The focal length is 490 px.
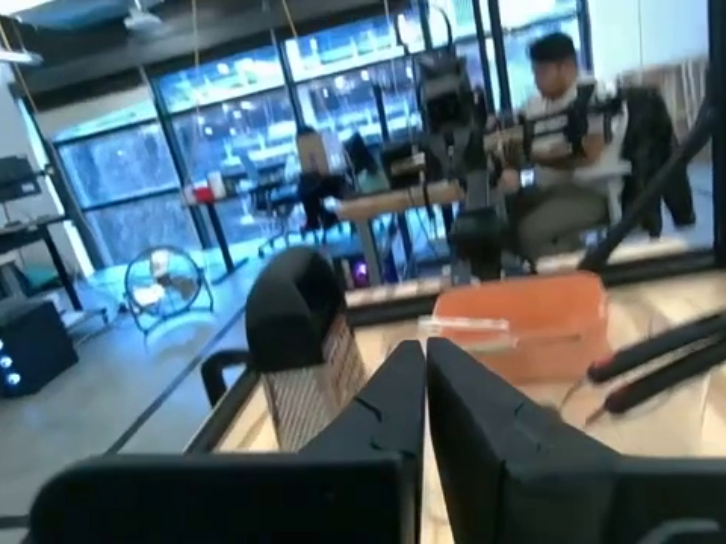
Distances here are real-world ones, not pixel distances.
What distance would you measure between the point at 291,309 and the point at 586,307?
43.4cm

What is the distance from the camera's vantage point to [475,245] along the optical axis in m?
0.76

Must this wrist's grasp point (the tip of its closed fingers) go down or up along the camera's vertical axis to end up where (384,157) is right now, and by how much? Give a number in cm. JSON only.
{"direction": "up", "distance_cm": 17.0}

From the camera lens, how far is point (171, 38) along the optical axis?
188.01 inches

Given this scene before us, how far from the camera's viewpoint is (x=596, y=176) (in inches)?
81.03

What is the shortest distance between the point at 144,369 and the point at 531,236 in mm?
2608

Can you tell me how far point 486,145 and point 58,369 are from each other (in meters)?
3.90

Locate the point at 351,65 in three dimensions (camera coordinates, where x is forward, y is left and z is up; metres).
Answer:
(4.586, 0.101, 1.927)

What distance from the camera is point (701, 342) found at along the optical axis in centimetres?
33.7

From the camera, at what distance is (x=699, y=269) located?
0.72m

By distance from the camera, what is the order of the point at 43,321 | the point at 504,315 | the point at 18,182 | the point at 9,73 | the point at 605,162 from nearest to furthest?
the point at 504,315 → the point at 605,162 → the point at 43,321 → the point at 18,182 → the point at 9,73

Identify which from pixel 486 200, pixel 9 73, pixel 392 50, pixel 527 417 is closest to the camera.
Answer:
pixel 527 417

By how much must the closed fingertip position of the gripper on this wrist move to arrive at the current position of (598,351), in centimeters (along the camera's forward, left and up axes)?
(43.1, -25.1, -7.0)

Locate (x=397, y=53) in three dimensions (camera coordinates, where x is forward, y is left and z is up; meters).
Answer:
(4.484, -0.316, 2.003)

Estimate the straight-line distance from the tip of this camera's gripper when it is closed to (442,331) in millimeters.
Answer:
483

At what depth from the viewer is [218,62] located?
477.0 centimetres

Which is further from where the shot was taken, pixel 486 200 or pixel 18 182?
pixel 18 182

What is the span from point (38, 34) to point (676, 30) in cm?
587.9

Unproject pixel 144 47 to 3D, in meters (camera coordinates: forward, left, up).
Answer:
(4.841, 2.123, 2.187)

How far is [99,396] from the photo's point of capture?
3.06 m

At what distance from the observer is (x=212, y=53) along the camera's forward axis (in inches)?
187.13

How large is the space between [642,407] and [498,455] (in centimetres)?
37.7

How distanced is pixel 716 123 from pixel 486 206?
33.0 cm

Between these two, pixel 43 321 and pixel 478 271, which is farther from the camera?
pixel 43 321

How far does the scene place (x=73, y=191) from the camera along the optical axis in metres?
5.32

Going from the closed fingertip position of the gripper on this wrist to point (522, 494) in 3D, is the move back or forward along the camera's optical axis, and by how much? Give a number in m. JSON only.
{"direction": "back", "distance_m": 0.056}
